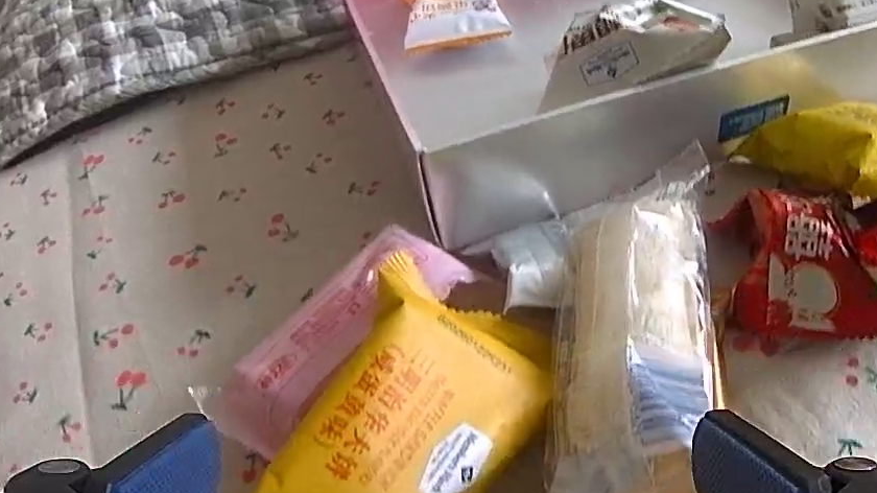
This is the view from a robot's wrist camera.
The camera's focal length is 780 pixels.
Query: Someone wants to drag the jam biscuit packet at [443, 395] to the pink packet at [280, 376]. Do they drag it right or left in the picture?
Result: left
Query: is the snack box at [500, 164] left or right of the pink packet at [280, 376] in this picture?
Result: right
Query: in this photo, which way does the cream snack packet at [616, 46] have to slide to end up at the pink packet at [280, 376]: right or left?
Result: left
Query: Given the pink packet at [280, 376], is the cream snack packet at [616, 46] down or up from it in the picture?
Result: up
